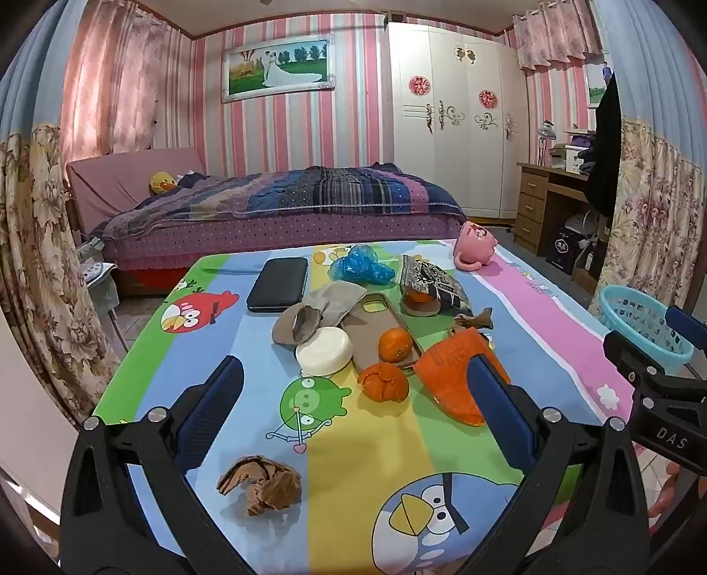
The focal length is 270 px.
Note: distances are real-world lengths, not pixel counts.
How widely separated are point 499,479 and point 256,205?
1289 mm

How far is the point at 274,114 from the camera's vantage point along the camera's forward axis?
260.0 centimetres

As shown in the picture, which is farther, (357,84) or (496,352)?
(357,84)

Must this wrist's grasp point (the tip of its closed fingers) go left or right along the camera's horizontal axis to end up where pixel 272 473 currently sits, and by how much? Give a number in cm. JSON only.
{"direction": "left", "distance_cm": 5.2}

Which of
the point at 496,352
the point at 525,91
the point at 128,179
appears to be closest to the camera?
the point at 496,352

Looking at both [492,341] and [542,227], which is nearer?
[492,341]

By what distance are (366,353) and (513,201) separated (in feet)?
9.914

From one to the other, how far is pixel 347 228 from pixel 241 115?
2507 mm

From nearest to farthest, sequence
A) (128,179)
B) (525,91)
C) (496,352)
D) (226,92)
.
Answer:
1. (496,352)
2. (128,179)
3. (525,91)
4. (226,92)

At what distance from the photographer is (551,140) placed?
1838 millimetres

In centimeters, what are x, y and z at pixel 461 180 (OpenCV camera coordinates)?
(108.8, -102.0, 247.4)

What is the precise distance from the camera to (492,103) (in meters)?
2.116

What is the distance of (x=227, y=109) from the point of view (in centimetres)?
249.2

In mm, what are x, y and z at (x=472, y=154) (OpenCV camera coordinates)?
(1194, -1282, 2357)

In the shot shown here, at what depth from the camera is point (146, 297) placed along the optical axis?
1379 millimetres

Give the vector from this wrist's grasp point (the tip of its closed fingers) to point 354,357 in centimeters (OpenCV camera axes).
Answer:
(0.1, 4.6, 15.2)

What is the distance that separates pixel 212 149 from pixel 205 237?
2.259 m

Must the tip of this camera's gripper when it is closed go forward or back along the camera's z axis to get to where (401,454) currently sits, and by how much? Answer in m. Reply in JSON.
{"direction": "forward", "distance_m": 0.055}

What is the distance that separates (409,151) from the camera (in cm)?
233.2

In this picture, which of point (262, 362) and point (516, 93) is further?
point (516, 93)

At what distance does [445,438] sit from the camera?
0.636 ft

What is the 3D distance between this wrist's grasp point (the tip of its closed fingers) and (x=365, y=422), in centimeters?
12.4

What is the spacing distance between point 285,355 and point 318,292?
10.8 centimetres

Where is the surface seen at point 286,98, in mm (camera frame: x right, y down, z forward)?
(-758, -2066, 2531)

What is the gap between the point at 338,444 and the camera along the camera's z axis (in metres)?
0.196

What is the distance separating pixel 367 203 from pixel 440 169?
1.648 meters

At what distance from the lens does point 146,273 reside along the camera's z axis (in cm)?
126.1
